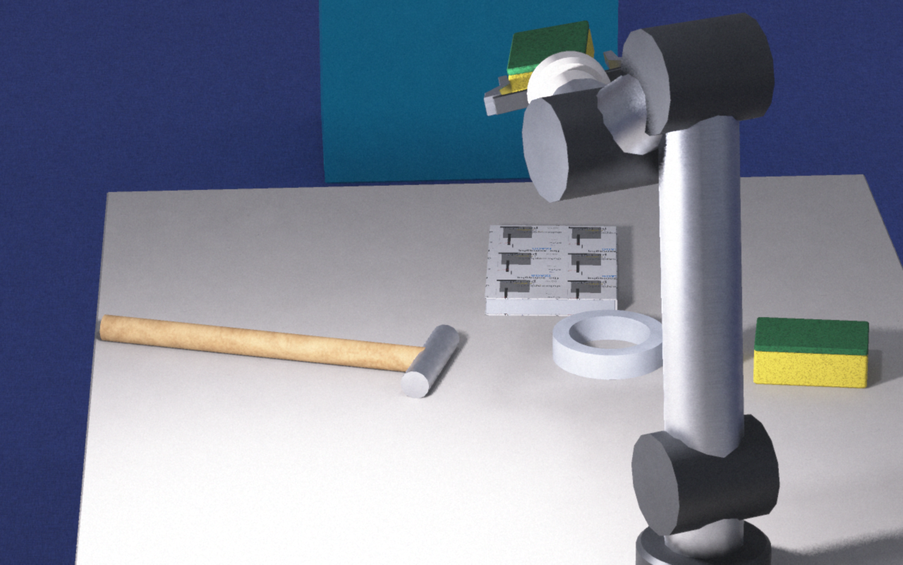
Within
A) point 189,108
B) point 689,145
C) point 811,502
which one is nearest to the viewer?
point 689,145

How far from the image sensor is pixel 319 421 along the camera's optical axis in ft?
11.24

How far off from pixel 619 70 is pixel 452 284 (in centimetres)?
57.9

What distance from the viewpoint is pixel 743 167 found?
222.81 inches

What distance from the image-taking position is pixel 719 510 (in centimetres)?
307.1

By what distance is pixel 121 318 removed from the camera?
3.58 m

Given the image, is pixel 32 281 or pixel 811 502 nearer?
pixel 811 502

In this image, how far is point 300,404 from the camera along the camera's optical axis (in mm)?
3459

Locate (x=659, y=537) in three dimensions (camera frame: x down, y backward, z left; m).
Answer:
(0.210, -3.131, -0.171)

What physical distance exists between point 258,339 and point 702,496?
627 mm

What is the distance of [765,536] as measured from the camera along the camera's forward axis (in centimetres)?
313.2

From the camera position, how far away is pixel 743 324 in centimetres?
362.0

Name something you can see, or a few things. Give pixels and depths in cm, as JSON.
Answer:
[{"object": "sponge", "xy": [811, 352], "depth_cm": 347.4}]

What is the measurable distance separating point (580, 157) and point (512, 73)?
0.797 ft

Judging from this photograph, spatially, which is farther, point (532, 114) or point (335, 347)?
point (335, 347)

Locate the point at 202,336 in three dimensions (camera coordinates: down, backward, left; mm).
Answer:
(50, -3553, 233)

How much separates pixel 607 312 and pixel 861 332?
246mm

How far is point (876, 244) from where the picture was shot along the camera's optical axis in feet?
12.47
